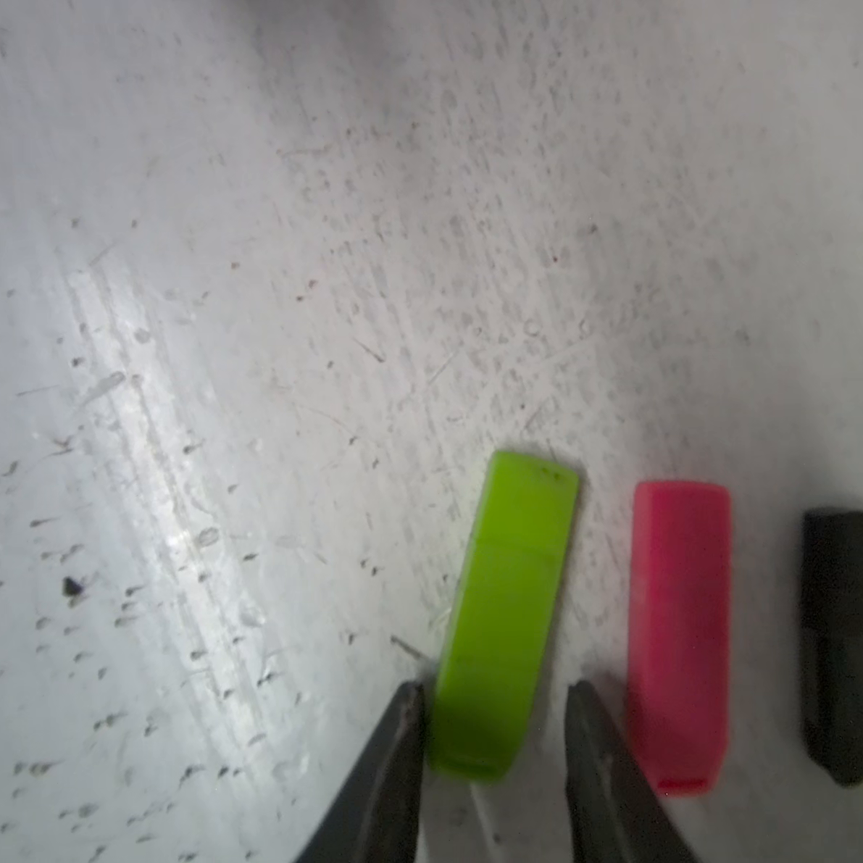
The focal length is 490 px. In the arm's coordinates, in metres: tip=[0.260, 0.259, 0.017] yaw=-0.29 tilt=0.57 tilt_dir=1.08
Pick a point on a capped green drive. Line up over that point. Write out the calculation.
Capped green drive: at (509, 609)
Going straight down, the gripper lands at: (497, 709)
Offset right in the image ≈ 0.002 m
Offset up in the image ≈ 0.019 m
Image right, in the arm's axes = (cos(yaw), sin(yaw)) = (cos(-0.29), sin(-0.29)) = (0.958, -0.286)
Image up, in the arm's axes = (-sin(yaw), cos(yaw)) = (0.286, 0.958)
Move = offset right × image right + offset up × image up = 0.002 × (0.958, -0.286) + 0.019 × (0.286, 0.958) = (0.007, 0.018) m
Target = tip + move = (0.260, 0.259) + (0.007, 0.018) = (0.267, 0.277) m
Length of the move = √(0.007² + 0.018²) = 0.019 m
Lined up before the move (within 0.02 m)? 0.019 < 0.02, so yes
